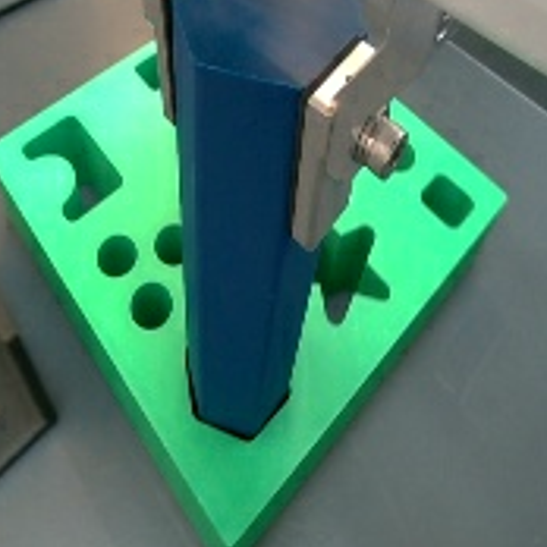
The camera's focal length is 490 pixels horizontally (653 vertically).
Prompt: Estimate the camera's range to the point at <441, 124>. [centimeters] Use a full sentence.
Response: Measured from the camera, the point at <441, 124> is 41.6cm away.

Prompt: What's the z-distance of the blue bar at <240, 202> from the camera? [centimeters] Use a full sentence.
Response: The blue bar at <240, 202> is at a depth of 13.5cm.

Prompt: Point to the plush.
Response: I can't spot any plush.

